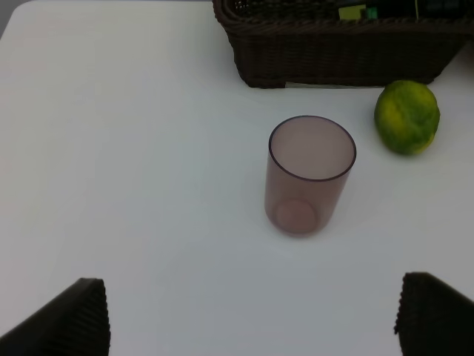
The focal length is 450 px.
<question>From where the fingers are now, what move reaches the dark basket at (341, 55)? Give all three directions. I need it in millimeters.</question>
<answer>right 106 mm; up 9 mm; forward 391 mm</answer>
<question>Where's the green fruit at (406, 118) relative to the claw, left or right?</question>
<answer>right</answer>
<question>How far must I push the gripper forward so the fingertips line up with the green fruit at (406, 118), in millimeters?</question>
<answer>about 316 mm</answer>
